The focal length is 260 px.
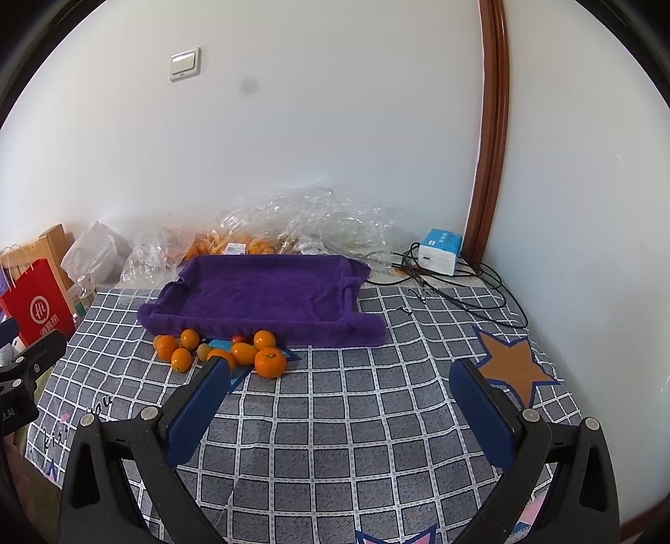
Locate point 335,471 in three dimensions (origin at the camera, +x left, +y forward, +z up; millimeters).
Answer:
(5, 218, -194)

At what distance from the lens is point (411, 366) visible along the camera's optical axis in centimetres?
33.7

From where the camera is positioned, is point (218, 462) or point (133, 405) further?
point (133, 405)

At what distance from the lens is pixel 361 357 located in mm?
356

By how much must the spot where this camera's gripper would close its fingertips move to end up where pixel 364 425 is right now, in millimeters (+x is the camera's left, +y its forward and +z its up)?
(-26, 136, -126)

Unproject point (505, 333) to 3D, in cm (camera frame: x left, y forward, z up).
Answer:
(-30.1, 39.7, -8.8)

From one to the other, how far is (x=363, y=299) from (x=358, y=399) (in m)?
0.207

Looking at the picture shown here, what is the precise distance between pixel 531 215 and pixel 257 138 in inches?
26.50

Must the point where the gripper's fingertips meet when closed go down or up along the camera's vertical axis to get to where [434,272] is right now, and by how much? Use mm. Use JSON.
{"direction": "up", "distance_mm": 65}

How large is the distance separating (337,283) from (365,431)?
0.293m

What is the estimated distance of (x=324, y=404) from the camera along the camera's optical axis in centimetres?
29.0

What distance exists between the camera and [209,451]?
0.217 meters

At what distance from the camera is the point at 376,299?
468mm

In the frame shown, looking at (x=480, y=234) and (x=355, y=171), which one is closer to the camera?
(x=355, y=171)

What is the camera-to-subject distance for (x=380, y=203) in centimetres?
64.6

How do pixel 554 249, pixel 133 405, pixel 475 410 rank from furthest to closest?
1. pixel 554 249
2. pixel 133 405
3. pixel 475 410

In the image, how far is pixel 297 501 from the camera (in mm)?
188

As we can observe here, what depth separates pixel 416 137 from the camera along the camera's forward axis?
0.556m

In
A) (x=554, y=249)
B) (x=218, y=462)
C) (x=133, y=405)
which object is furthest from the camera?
(x=554, y=249)

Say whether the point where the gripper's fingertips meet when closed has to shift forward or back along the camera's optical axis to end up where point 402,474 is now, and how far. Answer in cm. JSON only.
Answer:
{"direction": "forward", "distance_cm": 8.4}

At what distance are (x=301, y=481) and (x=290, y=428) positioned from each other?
2.60 inches

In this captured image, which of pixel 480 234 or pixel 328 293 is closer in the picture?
pixel 328 293

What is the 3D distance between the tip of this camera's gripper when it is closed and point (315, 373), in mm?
220

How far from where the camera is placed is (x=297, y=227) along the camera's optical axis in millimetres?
595

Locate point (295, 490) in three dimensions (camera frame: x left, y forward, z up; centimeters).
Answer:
(4.5, 19.7, -20.8)

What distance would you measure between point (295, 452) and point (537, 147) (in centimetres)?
71.0

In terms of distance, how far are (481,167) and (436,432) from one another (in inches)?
25.51
